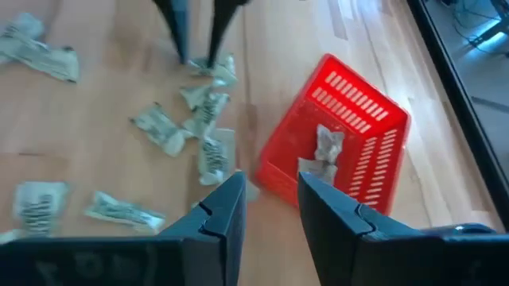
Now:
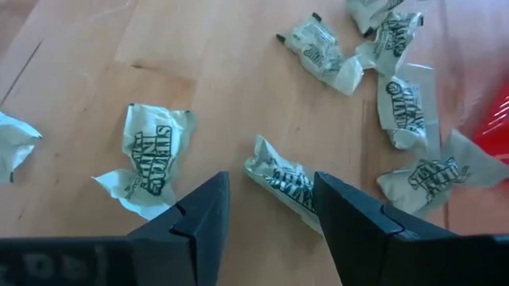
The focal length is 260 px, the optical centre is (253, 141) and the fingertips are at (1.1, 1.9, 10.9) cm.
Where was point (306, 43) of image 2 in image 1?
[148, 124]
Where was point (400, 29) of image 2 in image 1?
[211, 108]
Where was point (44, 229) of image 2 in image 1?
out of view
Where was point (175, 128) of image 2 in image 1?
[54, 195]
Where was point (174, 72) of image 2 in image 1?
[53, 155]
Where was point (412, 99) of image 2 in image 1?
[218, 152]
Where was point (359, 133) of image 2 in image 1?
[186, 177]
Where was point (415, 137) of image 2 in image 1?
[214, 177]
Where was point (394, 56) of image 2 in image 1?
[208, 125]
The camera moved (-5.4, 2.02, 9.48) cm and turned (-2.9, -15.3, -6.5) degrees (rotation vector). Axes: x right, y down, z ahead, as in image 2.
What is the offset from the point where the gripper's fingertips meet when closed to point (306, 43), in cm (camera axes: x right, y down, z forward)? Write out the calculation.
In image 1: (148, 124)
Lens distortion: small
Without the rotation = (148, 124) rotated by (2.9, 15.3, 6.5) degrees = (225, 105)
Shift in x = 225 - 306 = -81 px
Pixels from centre = 225 - 253 = -28 px
Depth = (focal length * move right - pixels from centre * move ahead) / shift = (260 * (-5.4) - (-28) * 9.48) / (-81) = (-1404 - (-265.44)) / (-81) = -1138.56 / (-81) = 14.1 cm
Right of the camera = (x - centre x) * depth / focal length = (306 - 253) * 14.1 / 260 = 2.9 cm
Down from the camera = (y - centre y) * depth / focal length = (43 - 141) * 14.1 / 260 = -5.3 cm
Offset = (right, down, depth) - fingertips = (2.9, -5.3, 14.1) - (1.1, 1.9, 10.9) = (1.8, -7.2, 3.2) cm
Is that point where the fingertips would close? no
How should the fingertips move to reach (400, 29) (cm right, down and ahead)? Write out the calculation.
In image 1: (211, 108)
Lens distortion: small
Without the rotation = (211, 108) rotated by (2.9, 15.3, 6.5) degrees = (285, 94)
Shift in x = 285 - 400 = -115 px
Pixels from centre = 285 - 253 = 32 px
Depth = (focal length * move right - pixels from centre * move ahead) / shift = (260 * (-5.4) - 32 * 9.48) / (-115) = (-1404 - 303.36) / (-115) = -1707.36 / (-115) = 14.8 cm
Right of the camera ≈ 8.5 cm
Down from the camera ≈ -6.5 cm
Offset = (right, down, depth) - fingertips = (8.5, -6.5, 14.8) - (1.1, 1.9, 10.9) = (7.4, -8.4, 3.9) cm
Is that point where the fingertips would close? no
